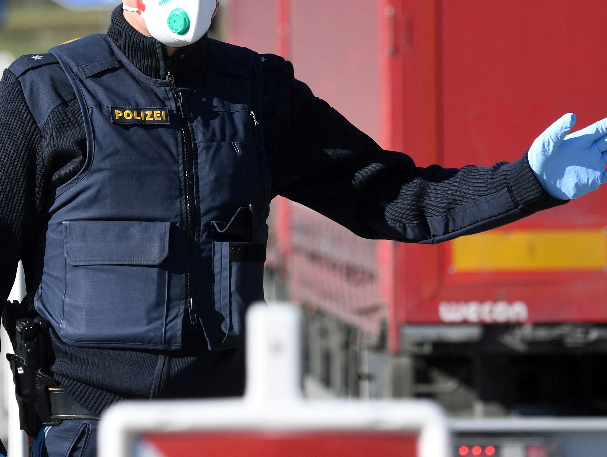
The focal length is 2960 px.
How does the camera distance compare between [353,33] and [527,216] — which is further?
[353,33]

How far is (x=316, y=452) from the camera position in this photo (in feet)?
11.6

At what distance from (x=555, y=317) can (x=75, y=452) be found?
13.9 ft

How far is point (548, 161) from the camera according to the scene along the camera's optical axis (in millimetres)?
5636

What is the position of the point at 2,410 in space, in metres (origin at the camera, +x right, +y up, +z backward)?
(-1.74, -1.05, -17.03)

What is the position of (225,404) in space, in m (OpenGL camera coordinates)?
(-0.09, -0.21, -3.56)

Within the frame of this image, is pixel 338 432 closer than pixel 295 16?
Yes

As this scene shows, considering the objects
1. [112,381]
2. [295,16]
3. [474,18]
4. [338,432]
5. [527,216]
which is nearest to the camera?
[338,432]

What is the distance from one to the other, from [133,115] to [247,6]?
12.6m

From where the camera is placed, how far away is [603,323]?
9.51m

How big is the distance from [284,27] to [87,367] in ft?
28.8

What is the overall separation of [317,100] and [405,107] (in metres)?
3.25

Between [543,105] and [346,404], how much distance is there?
5.74m

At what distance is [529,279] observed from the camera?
9421 millimetres

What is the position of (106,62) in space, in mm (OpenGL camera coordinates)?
(-375, 315, -5616)

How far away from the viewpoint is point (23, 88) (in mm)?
5483

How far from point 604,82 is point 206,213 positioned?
4012mm

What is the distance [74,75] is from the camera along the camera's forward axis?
18.2 feet

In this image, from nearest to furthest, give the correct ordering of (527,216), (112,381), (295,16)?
(112,381) < (527,216) < (295,16)

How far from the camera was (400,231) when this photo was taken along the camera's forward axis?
6002 mm

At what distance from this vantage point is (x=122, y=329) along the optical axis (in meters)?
5.35

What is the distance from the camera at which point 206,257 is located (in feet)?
18.0

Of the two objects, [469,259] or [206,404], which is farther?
[469,259]
